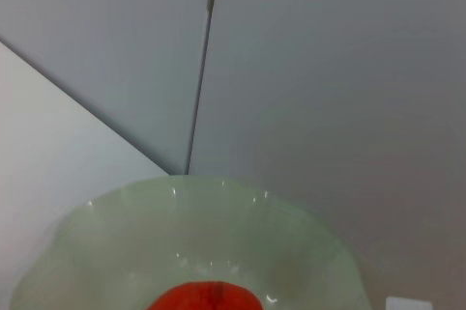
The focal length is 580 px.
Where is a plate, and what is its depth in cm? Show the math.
Position in the image: (77, 245)
Edges: (31, 267), (357, 267)
Size in the image = 357 - 31 = 326 px
Real size ≈ 20.8 cm
Distance = focal length * real size / size in the image = 580 * 20.8 / 326 = 37.0 cm
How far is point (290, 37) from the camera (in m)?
0.386
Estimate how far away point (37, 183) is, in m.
0.488
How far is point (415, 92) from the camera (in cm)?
34.2
